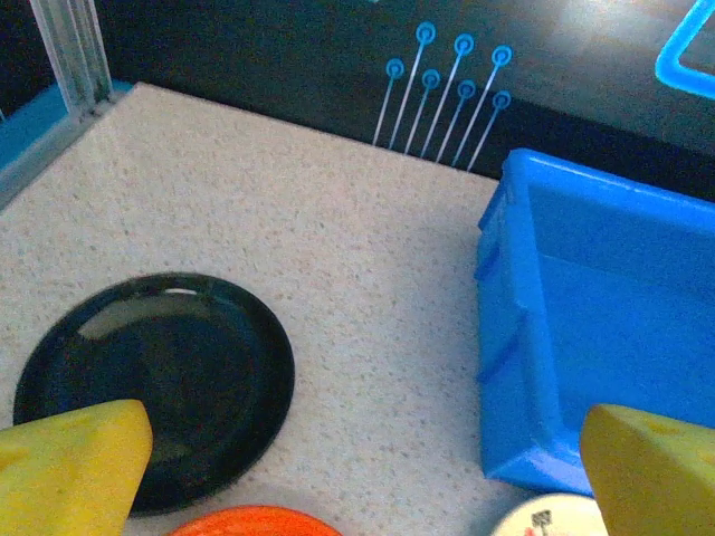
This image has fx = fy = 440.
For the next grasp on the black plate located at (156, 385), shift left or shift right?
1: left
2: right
1

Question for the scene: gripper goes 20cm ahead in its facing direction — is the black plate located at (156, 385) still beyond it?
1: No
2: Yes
1

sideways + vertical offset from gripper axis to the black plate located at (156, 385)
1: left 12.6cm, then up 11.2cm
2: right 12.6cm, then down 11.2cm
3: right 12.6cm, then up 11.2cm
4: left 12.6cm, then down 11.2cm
4

